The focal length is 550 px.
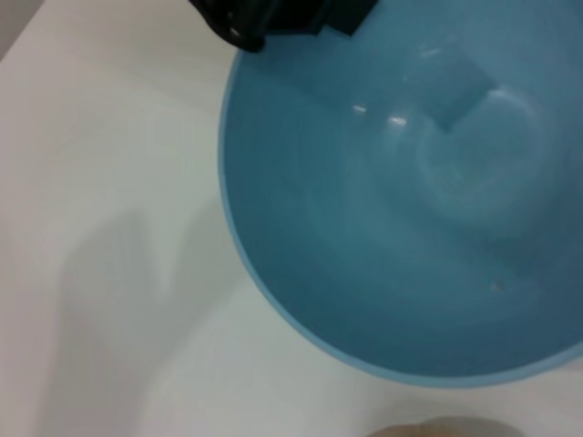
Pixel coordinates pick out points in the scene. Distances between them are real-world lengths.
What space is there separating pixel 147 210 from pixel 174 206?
0.02 meters

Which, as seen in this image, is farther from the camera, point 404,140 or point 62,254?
point 62,254

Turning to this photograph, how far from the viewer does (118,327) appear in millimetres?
334

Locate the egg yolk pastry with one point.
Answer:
[438, 428]

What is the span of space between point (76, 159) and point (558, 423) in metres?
0.37

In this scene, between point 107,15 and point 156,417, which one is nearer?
point 156,417

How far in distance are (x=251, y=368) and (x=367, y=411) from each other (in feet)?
0.21

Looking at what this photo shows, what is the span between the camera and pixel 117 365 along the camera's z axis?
32.2cm

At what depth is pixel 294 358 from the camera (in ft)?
0.88

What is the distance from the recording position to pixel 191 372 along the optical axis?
294mm

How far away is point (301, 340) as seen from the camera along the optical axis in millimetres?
270

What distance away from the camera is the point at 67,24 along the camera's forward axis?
0.52m

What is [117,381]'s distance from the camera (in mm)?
317

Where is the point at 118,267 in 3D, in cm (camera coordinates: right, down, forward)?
(-11.5, 3.0, 35.5)

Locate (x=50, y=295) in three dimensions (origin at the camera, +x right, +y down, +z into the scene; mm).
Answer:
(-167, 51, 376)

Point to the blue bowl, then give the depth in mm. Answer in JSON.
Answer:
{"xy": [409, 201], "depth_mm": 238}

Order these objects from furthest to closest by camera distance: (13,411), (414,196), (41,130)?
(41,130), (13,411), (414,196)

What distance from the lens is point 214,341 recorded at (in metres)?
0.29

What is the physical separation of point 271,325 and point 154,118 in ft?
0.64
